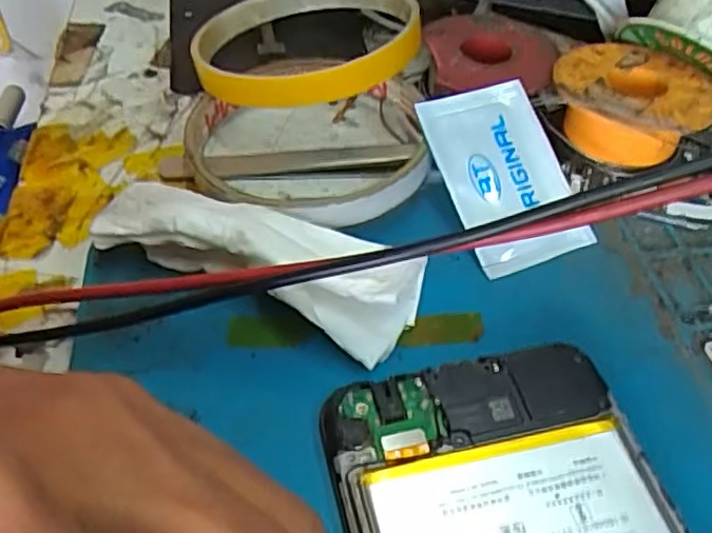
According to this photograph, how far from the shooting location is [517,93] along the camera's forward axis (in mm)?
223

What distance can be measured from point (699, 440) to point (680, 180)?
0.07 m

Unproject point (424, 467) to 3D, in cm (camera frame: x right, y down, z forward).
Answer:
(1.5, 4.5, 15.4)

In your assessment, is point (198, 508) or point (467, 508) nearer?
point (198, 508)

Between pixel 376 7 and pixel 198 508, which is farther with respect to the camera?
pixel 376 7

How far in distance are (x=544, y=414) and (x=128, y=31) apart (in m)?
0.24

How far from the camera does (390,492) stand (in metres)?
0.15

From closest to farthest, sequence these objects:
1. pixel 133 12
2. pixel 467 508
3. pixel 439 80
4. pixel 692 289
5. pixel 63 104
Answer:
pixel 467 508, pixel 692 289, pixel 439 80, pixel 63 104, pixel 133 12

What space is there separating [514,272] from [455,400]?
5.6 cm

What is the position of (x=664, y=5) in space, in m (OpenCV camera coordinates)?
(0.107, -0.090, 0.237)

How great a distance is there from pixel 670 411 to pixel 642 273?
4.9cm

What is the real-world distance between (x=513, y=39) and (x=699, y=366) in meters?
0.13

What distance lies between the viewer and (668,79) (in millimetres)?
228

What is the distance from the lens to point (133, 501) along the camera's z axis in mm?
103

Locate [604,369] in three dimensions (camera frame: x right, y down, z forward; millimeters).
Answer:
(64, 27, 177)

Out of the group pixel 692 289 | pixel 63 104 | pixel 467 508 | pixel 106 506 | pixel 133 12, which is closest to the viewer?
pixel 106 506

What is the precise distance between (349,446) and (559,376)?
0.06 metres

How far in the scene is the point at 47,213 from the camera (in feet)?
0.71

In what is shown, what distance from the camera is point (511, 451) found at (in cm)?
15.7

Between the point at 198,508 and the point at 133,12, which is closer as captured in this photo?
the point at 198,508

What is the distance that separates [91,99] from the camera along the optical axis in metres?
0.26

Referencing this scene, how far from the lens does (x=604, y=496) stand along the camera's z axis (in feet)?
0.50

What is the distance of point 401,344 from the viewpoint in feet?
0.61
